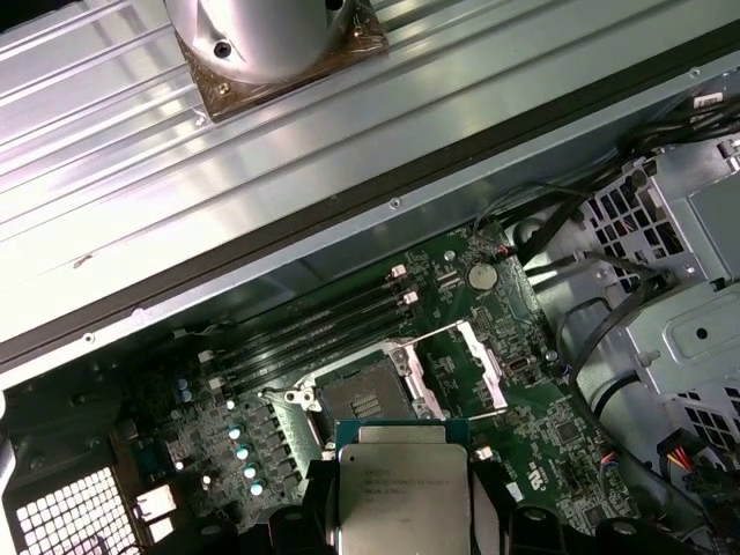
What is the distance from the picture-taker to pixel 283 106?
0.378 meters

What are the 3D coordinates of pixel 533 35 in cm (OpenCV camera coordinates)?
(13.3, -20.3, 36.9)

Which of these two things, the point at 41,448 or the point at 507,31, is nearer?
the point at 41,448

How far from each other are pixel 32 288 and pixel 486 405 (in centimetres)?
36.8

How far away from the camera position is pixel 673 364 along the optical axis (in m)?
0.241

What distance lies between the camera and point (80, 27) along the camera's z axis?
39.5 centimetres

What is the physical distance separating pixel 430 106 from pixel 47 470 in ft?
1.148

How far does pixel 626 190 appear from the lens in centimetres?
28.2

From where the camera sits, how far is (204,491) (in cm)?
32.1

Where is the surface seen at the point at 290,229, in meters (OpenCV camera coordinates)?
(-0.033, -0.022, 0.189)

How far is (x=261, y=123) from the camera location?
1.239 feet

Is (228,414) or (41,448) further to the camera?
(228,414)

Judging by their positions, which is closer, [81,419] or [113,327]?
[113,327]

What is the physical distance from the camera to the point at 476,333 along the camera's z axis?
32.9 centimetres

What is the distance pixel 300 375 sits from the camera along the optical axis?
0.328 m

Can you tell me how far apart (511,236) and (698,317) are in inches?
5.51

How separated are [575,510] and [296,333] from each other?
22.9cm

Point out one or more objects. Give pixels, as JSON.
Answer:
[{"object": "cpu cover", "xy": [480, 359]}]
